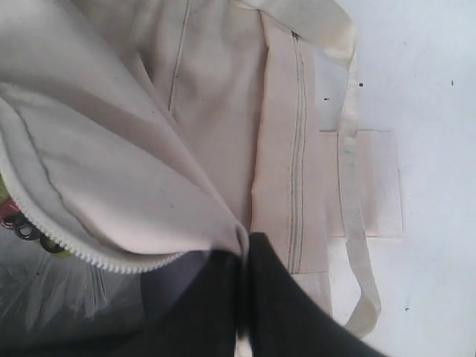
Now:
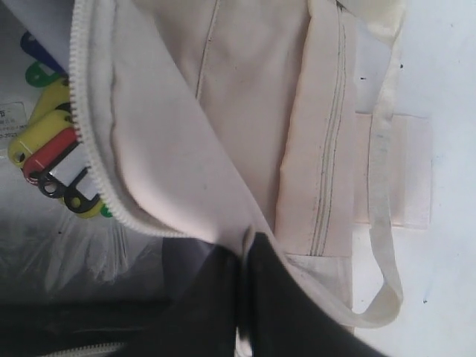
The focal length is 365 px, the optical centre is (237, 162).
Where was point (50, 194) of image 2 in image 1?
[26, 237]
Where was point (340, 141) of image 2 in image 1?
[306, 161]
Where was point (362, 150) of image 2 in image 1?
[331, 167]
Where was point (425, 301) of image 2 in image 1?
[406, 309]
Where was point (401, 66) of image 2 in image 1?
[361, 85]
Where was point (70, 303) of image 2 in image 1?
[52, 344]
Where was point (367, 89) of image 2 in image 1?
[330, 109]
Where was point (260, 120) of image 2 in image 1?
[229, 146]
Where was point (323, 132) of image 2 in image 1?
[290, 154]
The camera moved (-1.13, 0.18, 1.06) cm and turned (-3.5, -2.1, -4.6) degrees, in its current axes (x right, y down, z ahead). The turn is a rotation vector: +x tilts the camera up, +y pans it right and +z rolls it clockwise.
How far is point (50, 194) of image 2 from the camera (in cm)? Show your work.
Same point in image 1: (26, 237)
Lens distortion: small
Corrected for the turn = (26, 237) rotated by (3.5, 2.1, 4.6) degrees = (41, 197)
Disparity in x = 41 - 50 = -9 px, too small to triangulate
Depth ≈ 24.0 cm
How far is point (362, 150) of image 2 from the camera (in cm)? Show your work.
Same point in image 1: (331, 167)
Lens distortion: small
Corrected for the turn = (331, 167) rotated by (3.5, 2.1, 4.6) degrees = (346, 153)
Disparity in x = 346 - 362 = -16 px
Pixels from centre = 346 - 237 = 109 px
Depth = (focal length × move right - pixels from centre × move ahead) / disparity = (365 × (-1.13) - 109 × 1.06) / (-16) = (-412.45 - 115.54) / (-16) = -527.99 / (-16) = 33.0 cm
